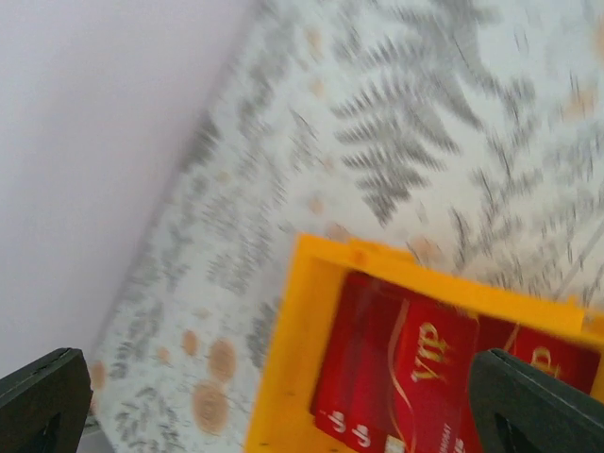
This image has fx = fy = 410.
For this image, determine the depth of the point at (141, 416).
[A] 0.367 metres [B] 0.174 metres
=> A
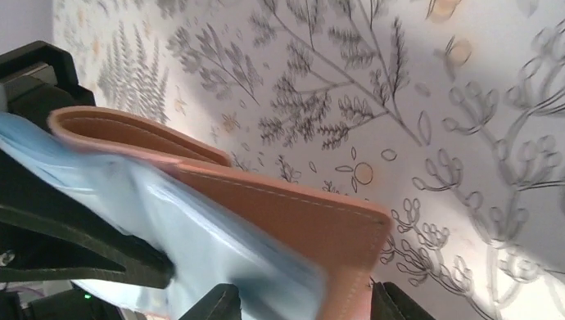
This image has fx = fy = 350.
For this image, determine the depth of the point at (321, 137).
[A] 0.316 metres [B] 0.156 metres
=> B
